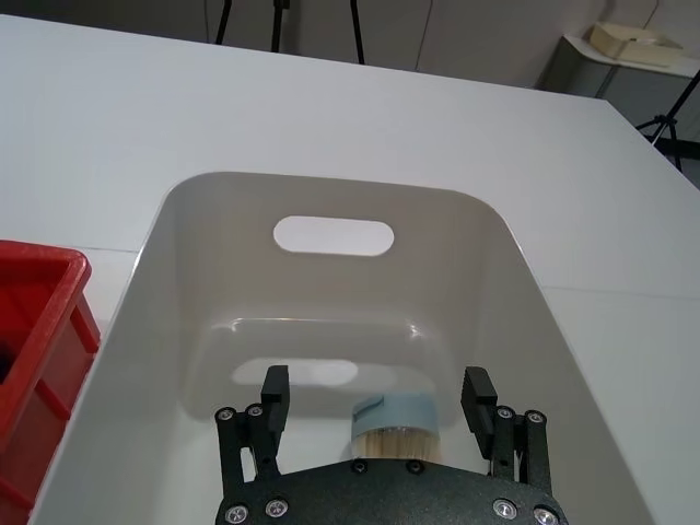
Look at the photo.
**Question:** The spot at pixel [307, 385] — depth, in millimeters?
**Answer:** 318mm from the camera.

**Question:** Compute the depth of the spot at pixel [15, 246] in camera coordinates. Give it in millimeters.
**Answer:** I'd estimate 254mm.

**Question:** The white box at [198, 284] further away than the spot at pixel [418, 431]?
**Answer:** Yes.

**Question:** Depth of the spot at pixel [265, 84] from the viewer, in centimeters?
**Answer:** Around 67.6cm.

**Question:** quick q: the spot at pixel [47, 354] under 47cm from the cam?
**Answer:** Yes.

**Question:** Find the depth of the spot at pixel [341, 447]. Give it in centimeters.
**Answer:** The spot at pixel [341, 447] sits about 28.6cm away.

